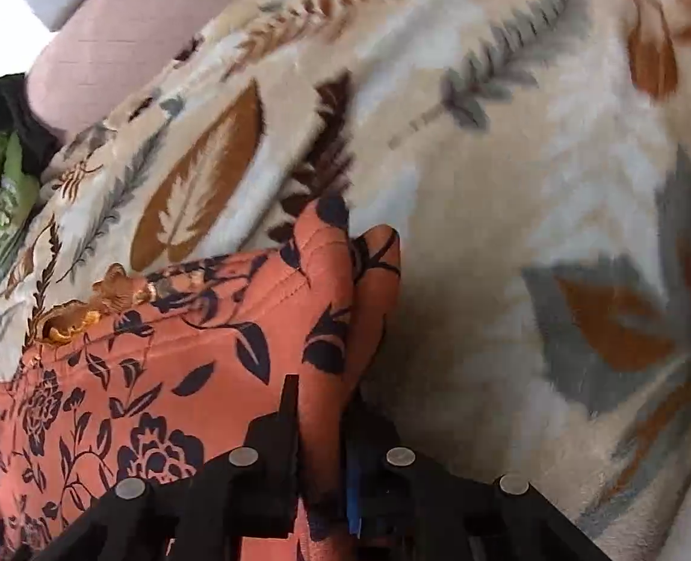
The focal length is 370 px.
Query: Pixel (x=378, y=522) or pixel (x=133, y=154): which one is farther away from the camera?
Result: Pixel (x=133, y=154).
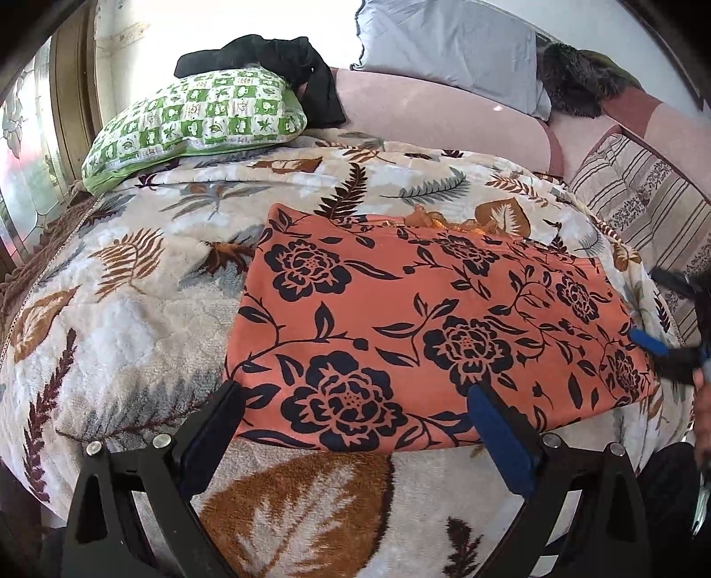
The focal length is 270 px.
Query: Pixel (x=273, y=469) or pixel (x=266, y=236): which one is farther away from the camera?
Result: Pixel (x=266, y=236).
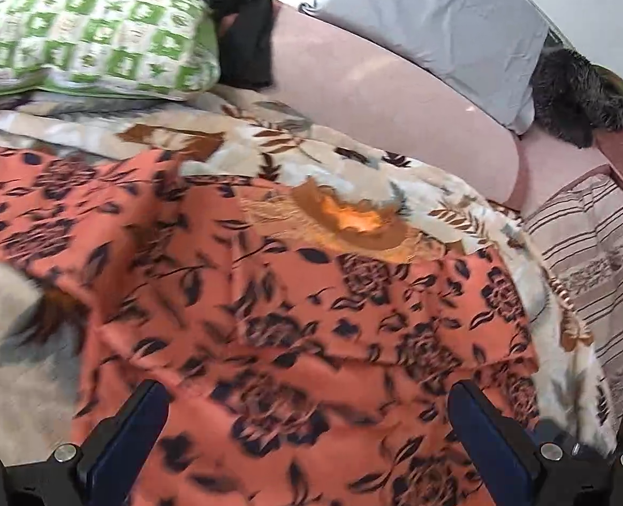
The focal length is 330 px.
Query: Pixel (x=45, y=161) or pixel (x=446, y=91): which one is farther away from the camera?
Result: Pixel (x=446, y=91).
